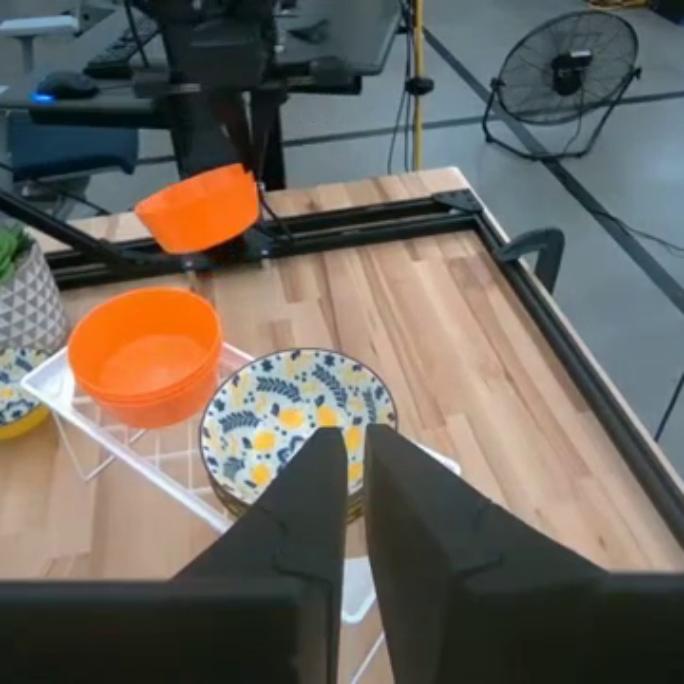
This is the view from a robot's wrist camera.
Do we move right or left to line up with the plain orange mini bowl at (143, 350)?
left
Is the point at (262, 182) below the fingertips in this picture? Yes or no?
no
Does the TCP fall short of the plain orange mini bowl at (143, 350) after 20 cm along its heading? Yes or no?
yes
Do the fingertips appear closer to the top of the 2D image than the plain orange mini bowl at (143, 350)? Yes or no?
no
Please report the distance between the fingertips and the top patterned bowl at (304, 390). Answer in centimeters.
approximately 32.2 cm
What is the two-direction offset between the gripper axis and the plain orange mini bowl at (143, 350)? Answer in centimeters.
left: 14.1 cm; down: 13.2 cm
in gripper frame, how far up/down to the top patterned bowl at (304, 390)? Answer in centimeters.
down: 12.5 cm
